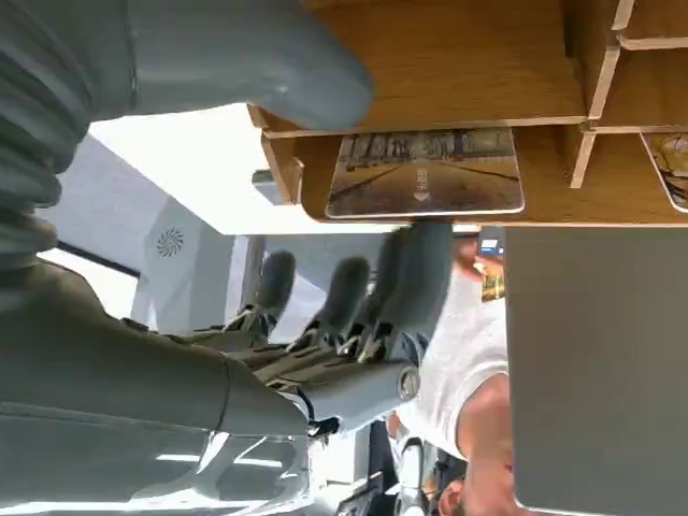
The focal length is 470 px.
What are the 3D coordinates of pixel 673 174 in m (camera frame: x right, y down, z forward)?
(0.090, -0.023, 0.120)

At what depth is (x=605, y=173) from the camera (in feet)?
0.507

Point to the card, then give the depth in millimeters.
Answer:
[425,172], 140 millimeters

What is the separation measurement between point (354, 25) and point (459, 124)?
56mm

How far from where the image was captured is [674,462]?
0.703ft

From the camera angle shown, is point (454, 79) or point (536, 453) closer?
point (454, 79)

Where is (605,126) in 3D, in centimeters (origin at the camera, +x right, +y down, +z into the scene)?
(7.9, -4.0, 13.4)

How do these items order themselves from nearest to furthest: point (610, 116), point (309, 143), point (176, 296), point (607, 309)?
point (610, 116) < point (309, 143) < point (607, 309) < point (176, 296)

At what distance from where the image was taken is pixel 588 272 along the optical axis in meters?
0.279

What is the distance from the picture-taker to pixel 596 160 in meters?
0.157

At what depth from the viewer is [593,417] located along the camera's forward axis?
23.3 cm

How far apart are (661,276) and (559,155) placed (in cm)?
16.5

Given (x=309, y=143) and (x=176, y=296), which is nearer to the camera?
(x=309, y=143)

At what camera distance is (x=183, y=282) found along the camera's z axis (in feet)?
4.461

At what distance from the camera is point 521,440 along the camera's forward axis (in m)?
0.234

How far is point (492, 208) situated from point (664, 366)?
191 mm

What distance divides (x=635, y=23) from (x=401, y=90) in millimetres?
68

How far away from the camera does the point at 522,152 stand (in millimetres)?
166
